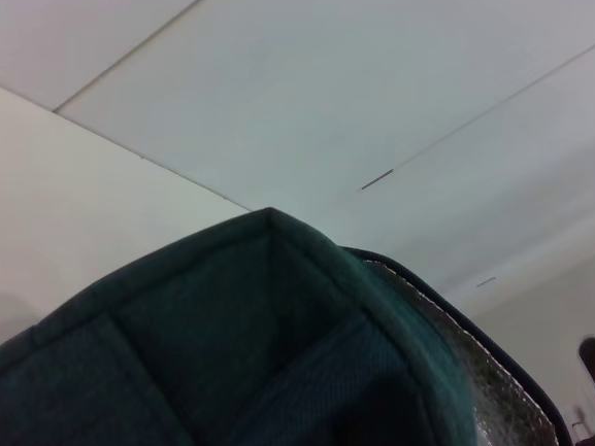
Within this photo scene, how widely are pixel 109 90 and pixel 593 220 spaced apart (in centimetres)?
106.1

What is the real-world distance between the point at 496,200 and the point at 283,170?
17.13 inches

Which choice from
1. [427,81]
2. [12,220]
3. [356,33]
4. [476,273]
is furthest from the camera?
[476,273]

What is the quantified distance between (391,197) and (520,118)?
17.4cm

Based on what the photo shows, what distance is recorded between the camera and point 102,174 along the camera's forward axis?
46.3 cm

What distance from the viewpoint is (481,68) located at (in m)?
0.606

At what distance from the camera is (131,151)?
20.41 inches

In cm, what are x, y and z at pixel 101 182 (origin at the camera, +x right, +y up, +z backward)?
(-14.2, 2.9, -45.6)

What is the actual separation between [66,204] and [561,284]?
141.1 centimetres

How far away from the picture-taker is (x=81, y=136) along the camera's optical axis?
464 millimetres

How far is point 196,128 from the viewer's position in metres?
0.523

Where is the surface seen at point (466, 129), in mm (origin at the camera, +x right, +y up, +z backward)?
(188, 105, -704)

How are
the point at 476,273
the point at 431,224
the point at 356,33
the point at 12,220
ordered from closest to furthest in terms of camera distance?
the point at 12,220, the point at 356,33, the point at 431,224, the point at 476,273

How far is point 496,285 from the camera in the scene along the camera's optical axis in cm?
142.0

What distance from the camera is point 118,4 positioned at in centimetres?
38.8

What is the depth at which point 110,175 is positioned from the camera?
1.551 ft

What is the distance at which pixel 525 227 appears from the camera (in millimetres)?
1113

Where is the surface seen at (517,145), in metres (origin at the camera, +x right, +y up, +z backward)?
(0.274, 0.097, -0.792)

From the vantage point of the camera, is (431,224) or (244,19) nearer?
(244,19)

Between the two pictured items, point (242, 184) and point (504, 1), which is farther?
point (242, 184)

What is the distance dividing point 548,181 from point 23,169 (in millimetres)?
786

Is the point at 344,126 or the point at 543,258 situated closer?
the point at 344,126

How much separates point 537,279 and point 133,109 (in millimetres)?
1269
